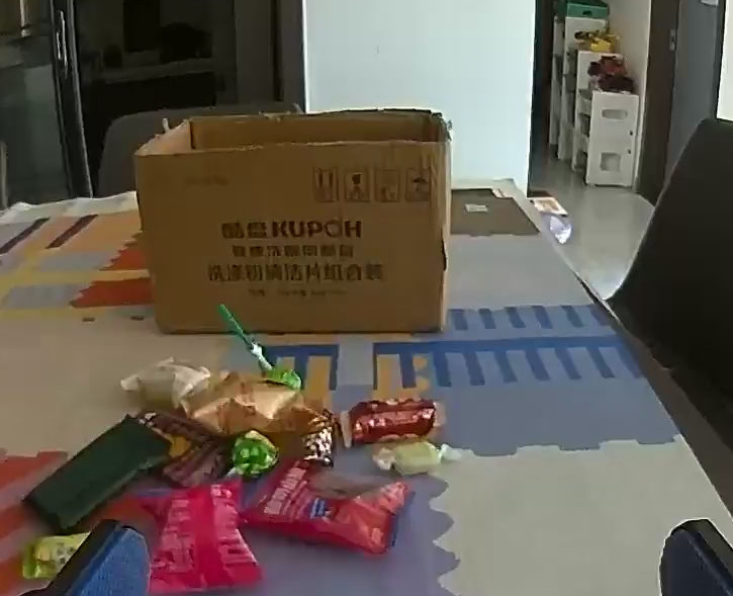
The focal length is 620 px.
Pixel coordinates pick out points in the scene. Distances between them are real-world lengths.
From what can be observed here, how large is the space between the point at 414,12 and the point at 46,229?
1.09 meters

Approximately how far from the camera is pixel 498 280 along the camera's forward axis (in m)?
0.57

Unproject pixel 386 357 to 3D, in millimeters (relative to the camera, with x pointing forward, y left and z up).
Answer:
(451, -15, -43)

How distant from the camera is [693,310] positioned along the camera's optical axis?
2.669 feet

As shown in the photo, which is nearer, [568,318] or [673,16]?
[568,318]

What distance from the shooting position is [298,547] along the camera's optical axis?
0.938 ft

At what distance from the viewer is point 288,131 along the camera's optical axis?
1.815 ft

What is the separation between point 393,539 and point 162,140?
0.37 metres

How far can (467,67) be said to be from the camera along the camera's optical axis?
60.47 inches

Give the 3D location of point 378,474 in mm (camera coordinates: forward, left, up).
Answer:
(335, -6, -97)

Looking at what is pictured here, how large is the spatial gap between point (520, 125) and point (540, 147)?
307.8 cm

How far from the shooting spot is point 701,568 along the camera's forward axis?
3.28 inches

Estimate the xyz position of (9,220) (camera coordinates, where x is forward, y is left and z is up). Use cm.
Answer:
(85.8, 55.9, 12.9)

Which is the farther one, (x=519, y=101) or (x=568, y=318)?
(x=519, y=101)

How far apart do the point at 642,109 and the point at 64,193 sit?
3.16m

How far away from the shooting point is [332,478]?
1.048 feet

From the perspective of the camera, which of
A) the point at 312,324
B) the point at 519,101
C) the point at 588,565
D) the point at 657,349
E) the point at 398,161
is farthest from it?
the point at 519,101

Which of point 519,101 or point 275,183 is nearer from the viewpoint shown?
point 275,183

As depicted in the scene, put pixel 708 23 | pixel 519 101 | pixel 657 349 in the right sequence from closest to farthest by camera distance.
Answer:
1. pixel 657 349
2. pixel 519 101
3. pixel 708 23

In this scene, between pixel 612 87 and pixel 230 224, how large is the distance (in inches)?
142.69

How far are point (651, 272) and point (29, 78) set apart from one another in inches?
71.83

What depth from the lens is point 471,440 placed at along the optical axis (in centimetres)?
36.0

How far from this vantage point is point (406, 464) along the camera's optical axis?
0.33 meters
